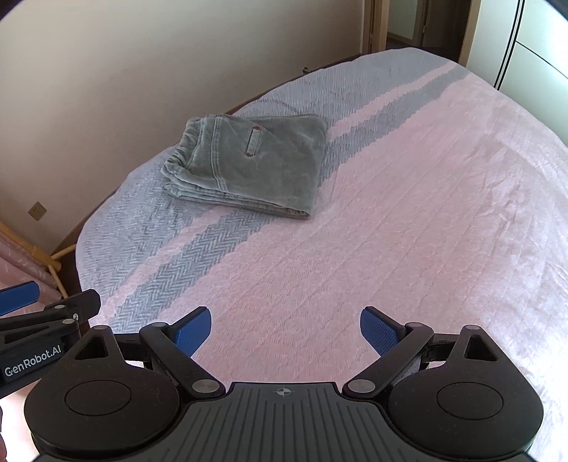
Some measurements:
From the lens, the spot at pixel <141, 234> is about 473 mm away.
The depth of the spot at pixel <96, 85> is 816 mm.
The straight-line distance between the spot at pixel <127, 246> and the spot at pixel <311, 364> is 408 mm.
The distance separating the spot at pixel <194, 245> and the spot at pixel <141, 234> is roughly 126 mm.
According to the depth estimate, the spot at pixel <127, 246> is 464 mm from the camera.
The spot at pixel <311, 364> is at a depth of 368 mm.
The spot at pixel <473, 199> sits 483 mm from the camera.
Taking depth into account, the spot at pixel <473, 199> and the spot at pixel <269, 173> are 457 mm apart.
